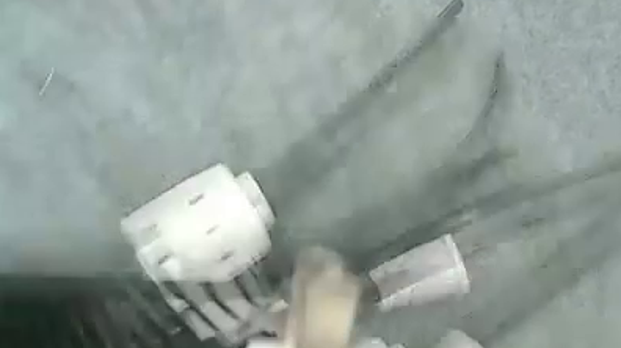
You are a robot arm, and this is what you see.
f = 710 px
Let's figure out how wide the white plug at (204, 231) is. Answer in centimetres.
5.5 cm
How far is the white plug at (204, 231) from me, looking through this camera (centimetres)?
27.3 cm
